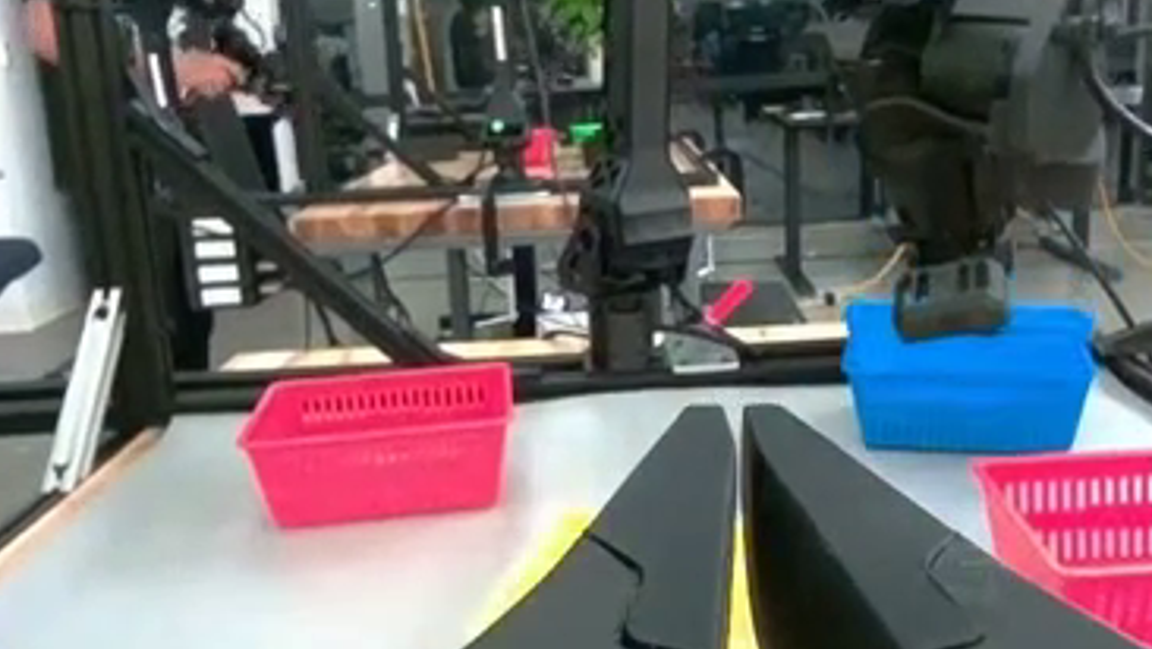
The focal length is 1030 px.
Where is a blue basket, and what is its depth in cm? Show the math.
Position in the image: (961, 392)
Edges: (847, 376), (1090, 381)
Size in pixels = √((1090 − 847)² + (381 − 376)²) = 243 px
Physical size ≈ 13.9 cm
Distance from the camera = focal length × physical size ÷ size in pixels = 1030 × 13.9 ÷ 243 = 58.9 cm
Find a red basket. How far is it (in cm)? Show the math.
Position in the image: (372, 445)
Edges: (251, 459), (505, 432)
Size in pixels = √((505 − 251)² + (459 − 432)²) = 255 px
Physical size ≈ 13.8 cm
Distance from the camera = focal length × physical size ÷ size in pixels = 1030 × 13.8 ÷ 255 = 55.7 cm
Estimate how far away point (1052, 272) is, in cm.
370.8
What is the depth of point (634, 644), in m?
0.06
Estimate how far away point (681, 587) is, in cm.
6.7
